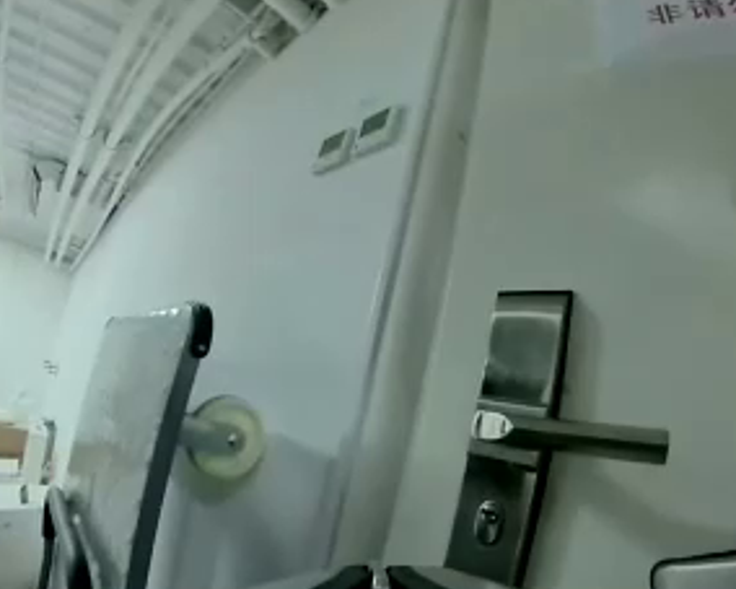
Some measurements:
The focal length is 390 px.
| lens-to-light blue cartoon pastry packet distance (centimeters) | Not in frame. |
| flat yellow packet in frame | 0. |
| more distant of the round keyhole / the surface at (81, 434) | surface at (81, 434) |
